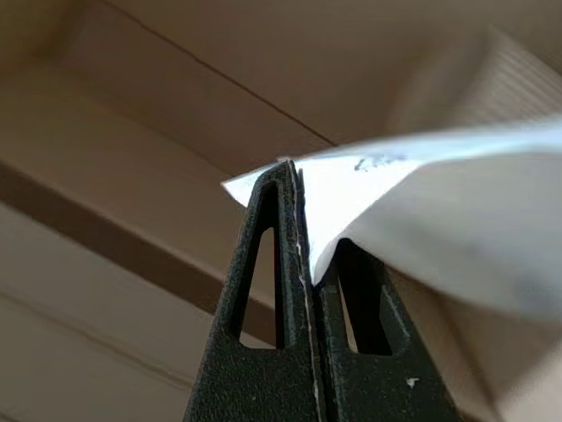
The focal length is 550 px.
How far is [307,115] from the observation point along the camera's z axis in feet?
1.267

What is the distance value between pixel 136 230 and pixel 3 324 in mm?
308

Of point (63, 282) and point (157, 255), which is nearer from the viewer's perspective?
point (157, 255)

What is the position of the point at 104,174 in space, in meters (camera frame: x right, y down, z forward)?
(-0.083, -0.017, 0.255)

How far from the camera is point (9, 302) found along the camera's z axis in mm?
460

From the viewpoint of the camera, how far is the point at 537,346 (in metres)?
0.299

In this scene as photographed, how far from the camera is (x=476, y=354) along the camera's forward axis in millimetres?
329

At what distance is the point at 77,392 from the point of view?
19.88 inches

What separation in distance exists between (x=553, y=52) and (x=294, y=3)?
17.9cm

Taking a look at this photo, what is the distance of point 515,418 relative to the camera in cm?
28.6

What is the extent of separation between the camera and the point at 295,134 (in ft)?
1.272

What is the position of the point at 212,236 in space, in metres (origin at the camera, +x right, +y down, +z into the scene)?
(-0.033, 0.013, 0.269)

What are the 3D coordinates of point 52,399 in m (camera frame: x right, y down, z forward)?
(-0.214, 0.177, 0.507)

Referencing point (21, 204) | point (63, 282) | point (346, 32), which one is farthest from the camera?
point (63, 282)

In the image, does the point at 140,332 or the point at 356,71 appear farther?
the point at 140,332

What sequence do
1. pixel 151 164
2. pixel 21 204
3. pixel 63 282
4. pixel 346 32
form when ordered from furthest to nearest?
pixel 63 282
pixel 346 32
pixel 151 164
pixel 21 204

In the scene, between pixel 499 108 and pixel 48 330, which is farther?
pixel 48 330

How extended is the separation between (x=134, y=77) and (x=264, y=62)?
87mm

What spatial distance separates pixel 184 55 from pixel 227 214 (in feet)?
0.409

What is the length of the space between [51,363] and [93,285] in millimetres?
95

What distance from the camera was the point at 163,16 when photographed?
351 mm

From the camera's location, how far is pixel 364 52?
373mm

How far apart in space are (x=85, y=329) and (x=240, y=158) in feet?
0.734
